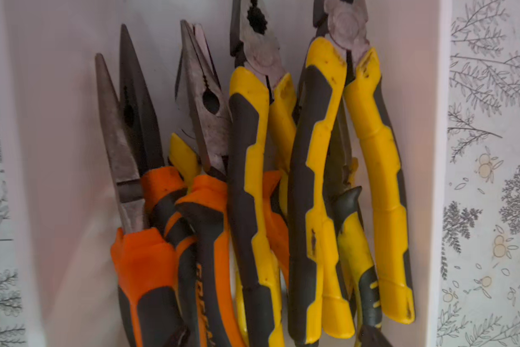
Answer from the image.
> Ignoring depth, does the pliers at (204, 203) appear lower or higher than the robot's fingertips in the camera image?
higher
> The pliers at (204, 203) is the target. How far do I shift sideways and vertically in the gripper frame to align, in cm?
left by 3.4 cm; up by 2.5 cm
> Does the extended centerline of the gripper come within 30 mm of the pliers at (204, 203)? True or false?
false
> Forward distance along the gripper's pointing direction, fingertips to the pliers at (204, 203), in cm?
3.9 cm
